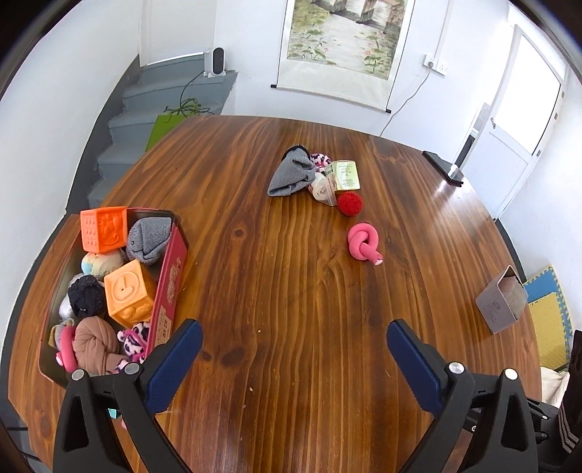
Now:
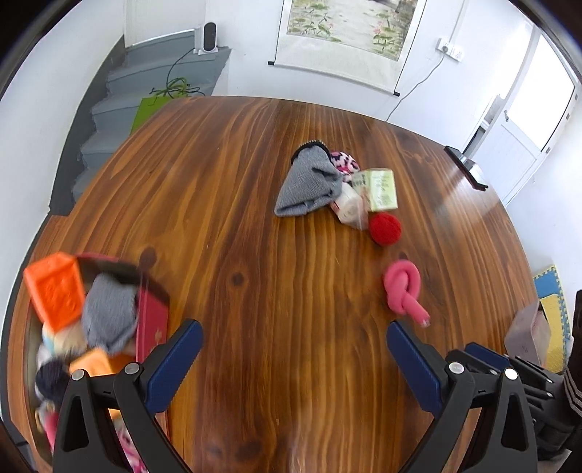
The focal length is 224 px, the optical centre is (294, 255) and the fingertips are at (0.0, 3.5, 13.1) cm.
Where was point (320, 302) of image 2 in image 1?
[297, 248]
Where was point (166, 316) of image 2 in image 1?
[185, 255]
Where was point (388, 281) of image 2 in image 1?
[350, 236]
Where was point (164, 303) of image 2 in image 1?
[185, 244]
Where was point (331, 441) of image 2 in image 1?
[302, 355]
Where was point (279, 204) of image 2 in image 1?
[270, 187]
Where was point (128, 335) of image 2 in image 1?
[161, 247]
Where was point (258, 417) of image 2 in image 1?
[244, 326]
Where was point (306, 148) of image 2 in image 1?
[292, 150]
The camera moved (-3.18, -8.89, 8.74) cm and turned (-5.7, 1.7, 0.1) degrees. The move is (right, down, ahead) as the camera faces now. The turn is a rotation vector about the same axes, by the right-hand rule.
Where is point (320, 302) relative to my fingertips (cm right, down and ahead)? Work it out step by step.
Same point in image 1: (297, 248)
Lens distortion: small
Corrected for the turn = (297, 248) rotated by (5.7, -1.7, -0.1) degrees = (290, 226)
Disparity in y = 226 - 302 = -76 px
Pixels from centre = 226 - 255 = -29 px
Depth = (focal length * move down - pixels from centre * move ahead) / disparity = (224 * (-8.89) - (-29) * 8.74) / (-76) = (-1991.36 - (-253.46)) / (-76) = -1737.9 / (-76) = 22.9 cm
Right of the camera = (x - centre x) * depth / focal length = (320 - 294) * 22.9 / 224 = 2.7 cm
Down from the camera = (y - centre y) * depth / focal length = (302 - 255) * 22.9 / 224 = 4.8 cm
Offset = (right, down, depth) - fingertips = (2.7, 4.8, 22.9) - (0.0, 3.5, 13.1) = (2.7, 1.3, 9.8) cm
Between the fingers? no
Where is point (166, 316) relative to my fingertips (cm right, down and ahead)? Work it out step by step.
Same point in image 1: (185, 255)
Lens distortion: too large to triangulate
Depth by eye ≈ 18.8 cm
Right of the camera ≈ -12.5 cm
Down from the camera ≈ 6.0 cm
Offset = (right, down, depth) - fingertips = (-12.5, 6.0, 18.8) - (0.0, 3.5, 13.1) = (-12.5, 2.5, 5.7) cm
Between the fingers? no
